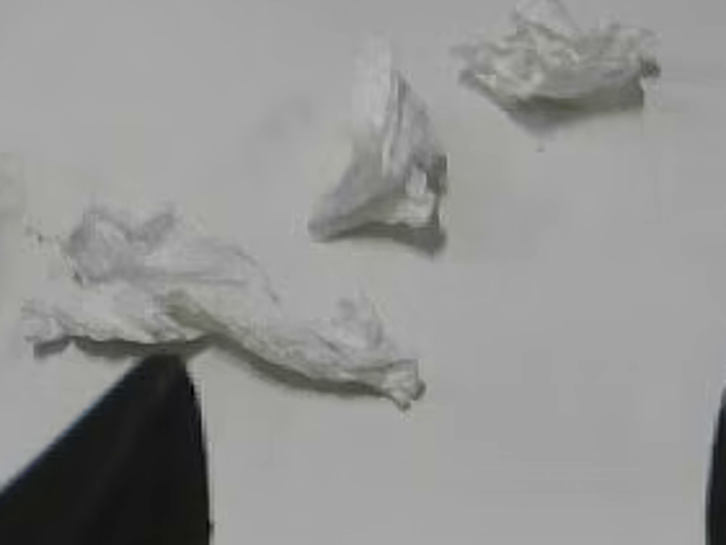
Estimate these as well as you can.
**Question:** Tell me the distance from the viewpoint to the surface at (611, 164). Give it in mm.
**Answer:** 481 mm.

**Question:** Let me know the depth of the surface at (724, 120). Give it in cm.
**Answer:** 49.8 cm.

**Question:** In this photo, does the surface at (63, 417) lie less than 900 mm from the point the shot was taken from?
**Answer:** Yep.

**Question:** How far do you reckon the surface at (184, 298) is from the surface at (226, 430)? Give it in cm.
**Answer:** 4.8 cm.

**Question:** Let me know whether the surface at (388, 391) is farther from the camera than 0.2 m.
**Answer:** Yep.

